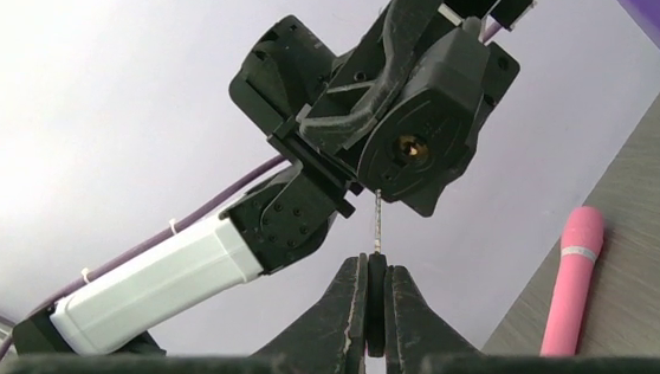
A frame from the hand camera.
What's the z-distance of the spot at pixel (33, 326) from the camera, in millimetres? 409 mm.
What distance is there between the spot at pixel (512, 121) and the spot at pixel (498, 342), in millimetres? 312 mm.
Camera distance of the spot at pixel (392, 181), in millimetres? 198 mm.
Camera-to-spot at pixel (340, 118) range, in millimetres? 222 mm.
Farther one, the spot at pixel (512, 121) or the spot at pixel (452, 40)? The spot at pixel (512, 121).
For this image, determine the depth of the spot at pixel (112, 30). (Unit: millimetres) 739 mm.
